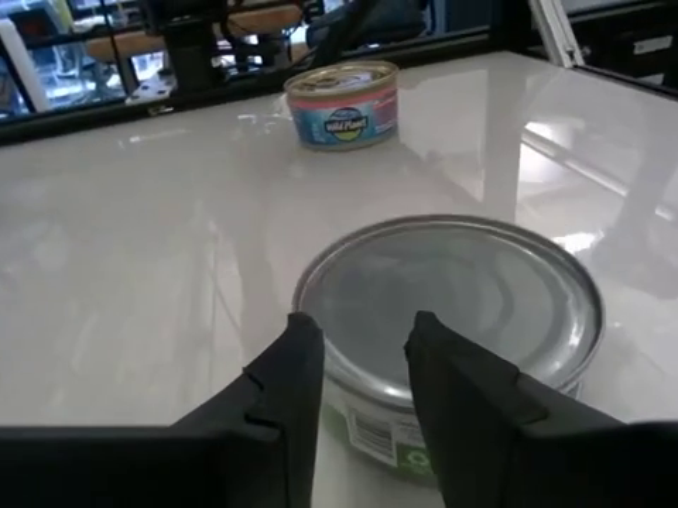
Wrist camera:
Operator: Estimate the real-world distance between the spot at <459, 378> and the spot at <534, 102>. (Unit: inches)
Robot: Approximately 13.9in.
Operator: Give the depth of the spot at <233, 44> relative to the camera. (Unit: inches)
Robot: The spot at <233, 44> sits about 20.3in away.
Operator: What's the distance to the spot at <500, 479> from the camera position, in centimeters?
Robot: Its depth is about 6.2cm.
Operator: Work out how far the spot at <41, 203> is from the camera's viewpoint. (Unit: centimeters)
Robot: Estimated at 33.3cm.
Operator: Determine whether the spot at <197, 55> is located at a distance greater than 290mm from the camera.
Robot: yes
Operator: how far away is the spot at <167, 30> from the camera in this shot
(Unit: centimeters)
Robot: Maybe 47.8cm.
